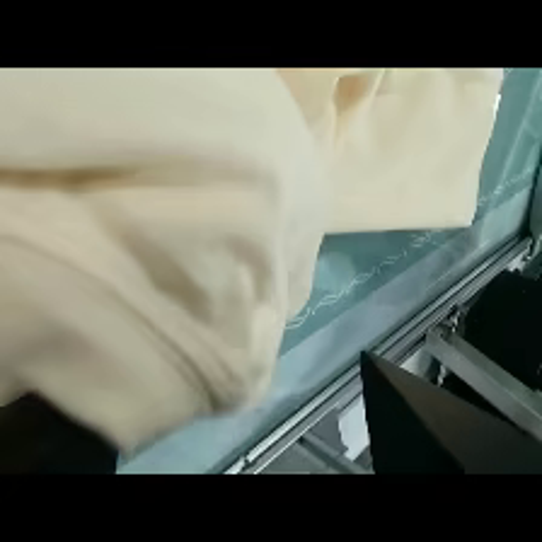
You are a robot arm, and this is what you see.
Question: Is the spot at column 349, row 243 more in the foreground than the spot at column 434, row 352?
Answer: Yes

Question: Is the spot at column 492, row 192 more in the foreground than the spot at column 293, row 344?
Answer: No

Question: Is the spot at column 407, row 289 more in the foreground than the spot at column 499, row 284?
Answer: Yes

Question: If I'm looking through this camera, how far away is the spot at column 337, row 429 (millimetres)?
Answer: 395 mm

Question: How far is the spot at column 499, row 284 from the spot at column 293, row 344 (millimetres)?
Answer: 296 mm

Question: what's the real distance the spot at column 337, row 429 to the spot at column 434, row 352
Report lengths in millimetres.
Answer: 150 mm

